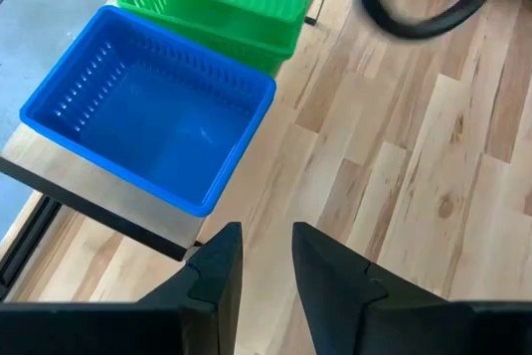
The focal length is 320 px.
### How far left or right of the fingertips is the green basket at x=248, y=29?
left: 0.3 inches

### My fingers need to get to the blue basket at x=144, y=102. Left or right, up or down, forward or back, by how much each?
A. left: 4.0 inches, up: 0.9 inches, forward: 8.1 inches B. right: 4.0 inches, up: 0.9 inches, forward: 8.1 inches C. left: 4.0 inches, down: 0.9 inches, forward: 8.1 inches D. right: 4.0 inches, down: 0.9 inches, forward: 8.1 inches
A

### In gripper-forward terms, how far away is the green basket at x=248, y=29 from the tips?
A. 4.9 inches B. 3.1 inches C. 12.4 inches D. 7.8 inches
D

### Vertically, in the gripper's view, how far is the green basket at x=248, y=29 from the jaws' center line?
A. down: 3.3 inches B. up: 3.3 inches
B

